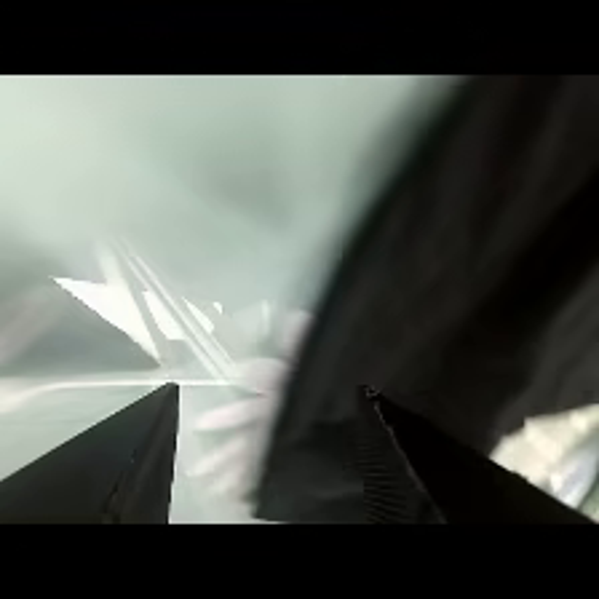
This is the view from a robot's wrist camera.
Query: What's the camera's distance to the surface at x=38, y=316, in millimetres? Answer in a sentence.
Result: The distance between the lens and the surface at x=38, y=316 is 146 millimetres.
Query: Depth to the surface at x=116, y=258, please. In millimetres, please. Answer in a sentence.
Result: Relative to the camera, the surface at x=116, y=258 sits at a depth of 148 millimetres.
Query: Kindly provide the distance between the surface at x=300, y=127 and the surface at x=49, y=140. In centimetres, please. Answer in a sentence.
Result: The straight-line distance between the surface at x=300, y=127 and the surface at x=49, y=140 is 6.2 centimetres.
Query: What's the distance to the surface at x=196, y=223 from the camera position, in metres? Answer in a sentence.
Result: Along the camera's viewing axis, the surface at x=196, y=223 is 0.156 metres out.
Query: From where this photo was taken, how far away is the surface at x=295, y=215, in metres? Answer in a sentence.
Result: Along the camera's viewing axis, the surface at x=295, y=215 is 0.176 metres out.
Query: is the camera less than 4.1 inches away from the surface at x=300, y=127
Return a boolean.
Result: False
